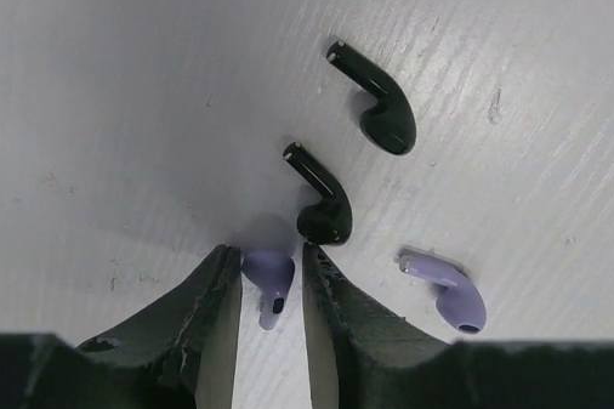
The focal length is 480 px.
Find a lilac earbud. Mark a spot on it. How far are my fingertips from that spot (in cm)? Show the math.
Where the fingertips would meet: at (270, 253), depth ~ 14.9 cm
Lilac earbud: at (459, 302), depth ~ 14.8 cm
Ahead = object depth - fingertip depth = 14.8 - 14.9 = -0.1 cm
Right of the fingertips ~ 5.9 cm
Down from the fingertips ~ 1.6 cm
Straight-line distance = sqrt(ahead**2 + right**2 + down**2) = sqrt((-0.1)**2 + 5.9**2 + 1.6**2) = 6.1 cm
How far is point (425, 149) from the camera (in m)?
0.133
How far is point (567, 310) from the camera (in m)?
0.160
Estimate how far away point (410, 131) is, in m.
0.119
